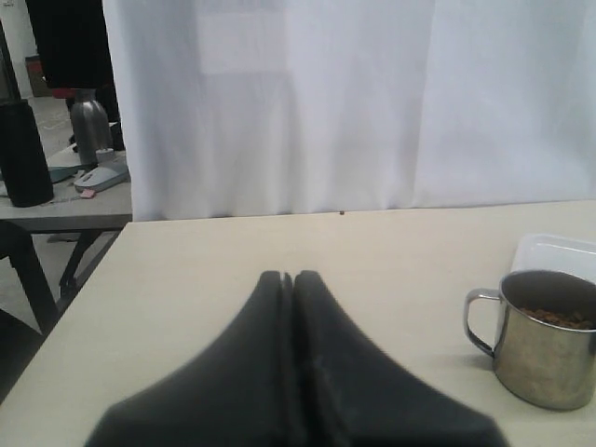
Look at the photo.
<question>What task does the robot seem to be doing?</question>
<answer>Possibly picking up or pouring out the mug</answer>
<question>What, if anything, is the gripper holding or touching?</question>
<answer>Nothing</answer>
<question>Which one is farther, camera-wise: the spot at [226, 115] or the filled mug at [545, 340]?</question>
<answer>The spot at [226, 115].</answer>
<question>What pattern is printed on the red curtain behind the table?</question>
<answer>The curtain behind the table is plain white, not red, and has no printed pattern.</answer>
